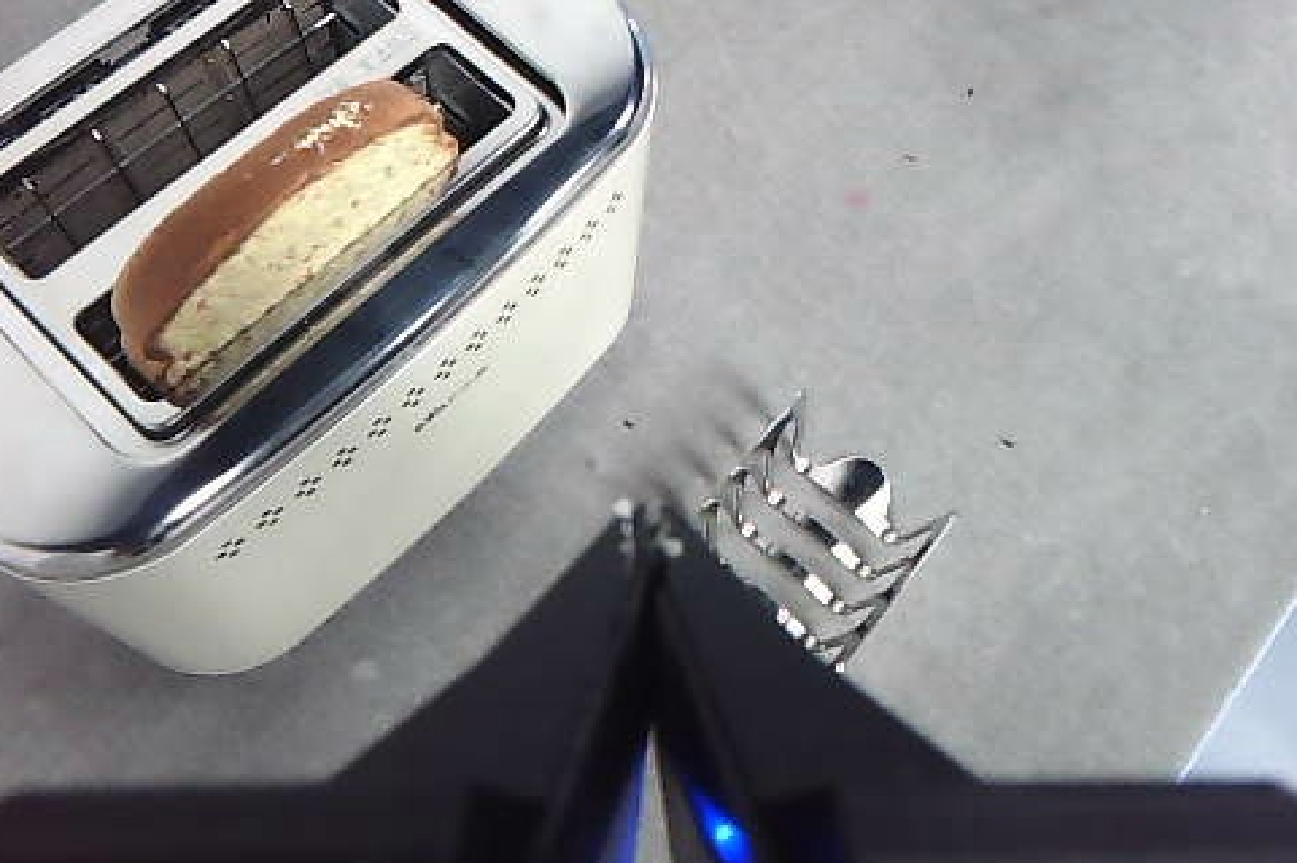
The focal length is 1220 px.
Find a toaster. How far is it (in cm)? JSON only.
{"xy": [206, 527], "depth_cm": 33.0}
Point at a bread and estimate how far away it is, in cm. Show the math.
Position in the image: (324, 190)
Edge pixels: (127, 354), (425, 101)
Size in the image = sqrt((425 - 127)^2 + (354 - 101)^2) = 391 px
Real size: about 10.1 cm
Distance = focal length * real size / size in the image = 1220 * 10.1 / 391 = 31.5 cm
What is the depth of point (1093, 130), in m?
0.606
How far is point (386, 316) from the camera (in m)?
0.345
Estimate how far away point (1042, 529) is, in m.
0.516
